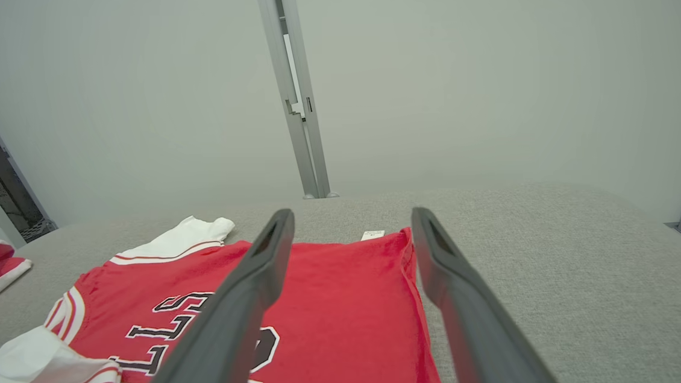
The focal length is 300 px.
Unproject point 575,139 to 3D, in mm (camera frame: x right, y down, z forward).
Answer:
(560, -125, 693)

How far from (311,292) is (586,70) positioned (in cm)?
74.9

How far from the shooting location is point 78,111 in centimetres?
83.7

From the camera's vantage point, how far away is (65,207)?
100.8 cm

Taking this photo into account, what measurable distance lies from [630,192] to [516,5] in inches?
21.84

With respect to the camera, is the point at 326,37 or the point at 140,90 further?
the point at 140,90

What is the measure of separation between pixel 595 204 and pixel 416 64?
1.468 ft

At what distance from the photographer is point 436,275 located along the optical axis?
0.083 metres

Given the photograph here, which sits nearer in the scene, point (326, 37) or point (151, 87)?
point (326, 37)

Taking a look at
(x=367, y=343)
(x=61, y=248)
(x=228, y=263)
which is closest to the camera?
(x=367, y=343)

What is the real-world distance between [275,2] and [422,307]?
2.286 ft

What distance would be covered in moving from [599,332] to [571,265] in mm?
81

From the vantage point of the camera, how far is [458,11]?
0.614 metres

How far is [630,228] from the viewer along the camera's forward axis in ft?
1.096

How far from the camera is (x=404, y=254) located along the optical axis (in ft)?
1.027

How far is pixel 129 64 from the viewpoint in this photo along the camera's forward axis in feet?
2.481

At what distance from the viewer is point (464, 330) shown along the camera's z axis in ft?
0.215

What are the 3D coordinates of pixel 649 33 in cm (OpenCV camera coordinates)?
(64.4, -33.0, 58.0)

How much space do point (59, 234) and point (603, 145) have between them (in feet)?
3.948

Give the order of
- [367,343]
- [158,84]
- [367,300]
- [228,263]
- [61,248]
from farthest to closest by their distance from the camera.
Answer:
[158,84], [61,248], [228,263], [367,300], [367,343]

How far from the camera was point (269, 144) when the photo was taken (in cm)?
80.4

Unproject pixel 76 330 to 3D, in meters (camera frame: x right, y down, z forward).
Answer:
(-0.277, 0.146, 0.301)

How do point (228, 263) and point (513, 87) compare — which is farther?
point (513, 87)
